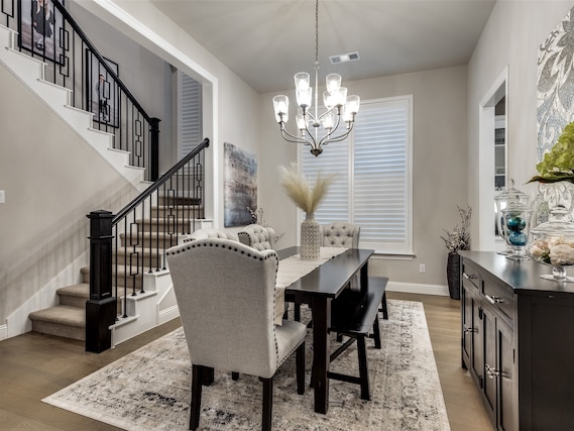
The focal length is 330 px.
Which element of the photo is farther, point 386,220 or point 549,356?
point 386,220

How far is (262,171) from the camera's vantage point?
560 centimetres

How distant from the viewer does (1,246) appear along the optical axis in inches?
123

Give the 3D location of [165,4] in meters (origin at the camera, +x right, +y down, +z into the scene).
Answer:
(-1.22, -2.12, 3.31)

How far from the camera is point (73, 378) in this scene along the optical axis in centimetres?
234

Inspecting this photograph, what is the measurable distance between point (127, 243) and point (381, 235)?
356 cm

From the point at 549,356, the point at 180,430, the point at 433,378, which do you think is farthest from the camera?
the point at 433,378

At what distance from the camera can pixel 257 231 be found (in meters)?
3.45

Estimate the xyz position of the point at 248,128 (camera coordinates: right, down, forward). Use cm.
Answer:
(-61, -139, 523)

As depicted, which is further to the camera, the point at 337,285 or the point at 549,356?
the point at 337,285

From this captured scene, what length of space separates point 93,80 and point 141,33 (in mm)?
1994

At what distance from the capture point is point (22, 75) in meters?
3.27

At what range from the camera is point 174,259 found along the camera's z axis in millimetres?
1618

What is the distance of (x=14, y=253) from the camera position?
324cm

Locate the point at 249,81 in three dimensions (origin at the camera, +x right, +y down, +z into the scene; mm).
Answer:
(-584, -2100, 5128)

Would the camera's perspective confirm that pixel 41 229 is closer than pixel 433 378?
No

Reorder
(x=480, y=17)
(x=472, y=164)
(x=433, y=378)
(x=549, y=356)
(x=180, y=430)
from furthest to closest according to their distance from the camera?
1. (x=472, y=164)
2. (x=480, y=17)
3. (x=433, y=378)
4. (x=180, y=430)
5. (x=549, y=356)

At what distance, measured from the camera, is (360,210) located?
503cm

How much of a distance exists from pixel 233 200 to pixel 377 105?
8.49 ft

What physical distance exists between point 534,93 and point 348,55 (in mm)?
2510

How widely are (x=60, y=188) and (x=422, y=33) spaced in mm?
4445

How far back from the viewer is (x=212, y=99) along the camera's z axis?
4296 millimetres

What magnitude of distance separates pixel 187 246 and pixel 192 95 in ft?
15.7
